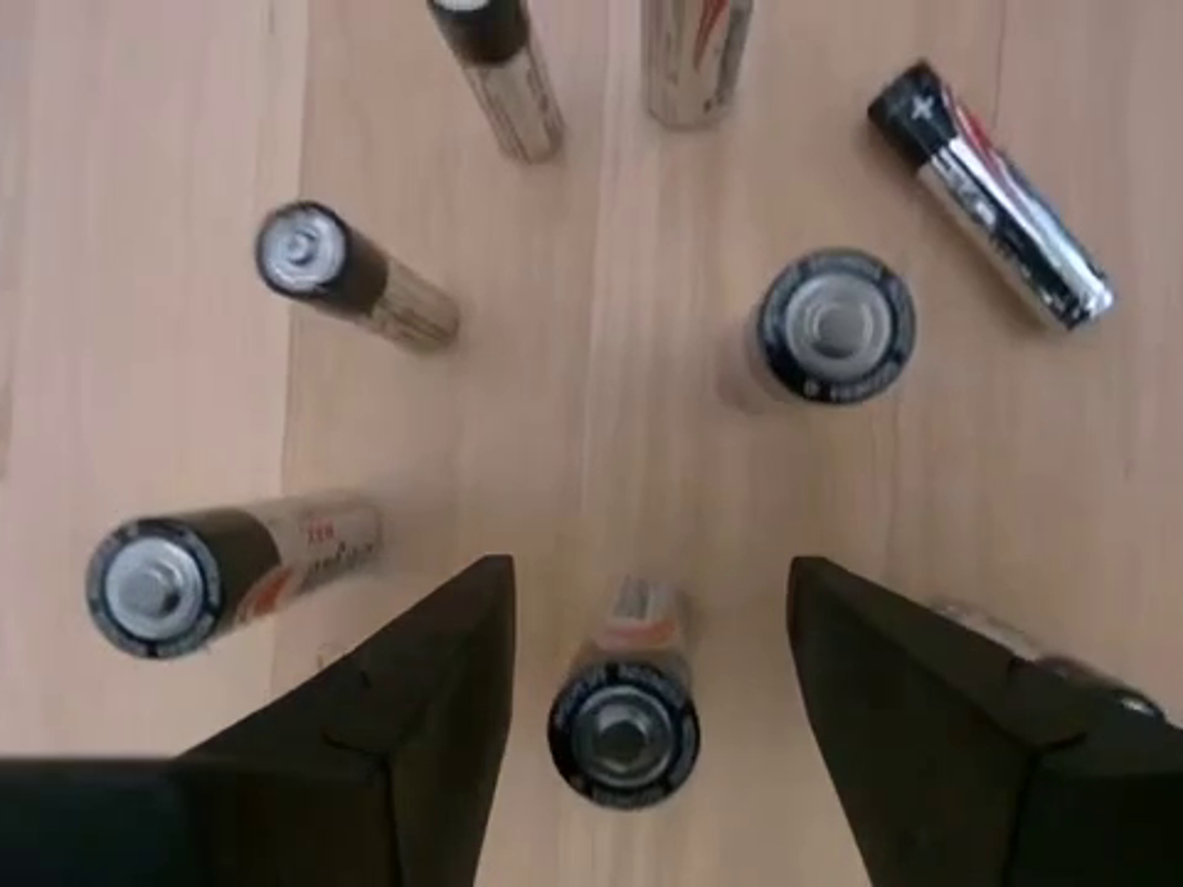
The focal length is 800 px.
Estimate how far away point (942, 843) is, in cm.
7.0
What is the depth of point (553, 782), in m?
0.124
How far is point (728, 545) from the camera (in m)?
0.122
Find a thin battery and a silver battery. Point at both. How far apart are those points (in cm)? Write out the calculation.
Thin battery: at (511, 50), depth ~ 9.1 cm
Silver battery: at (698, 89), depth ~ 10.9 cm
Gap across the image ~ 2.4 cm
Depth gap = 10.9 - 9.1 = 1.8 cm
Straight-line distance = sqrt(gap across the image**2 + depth gap**2) = sqrt(2.4**2 + 1.8**2) = 3.0 cm
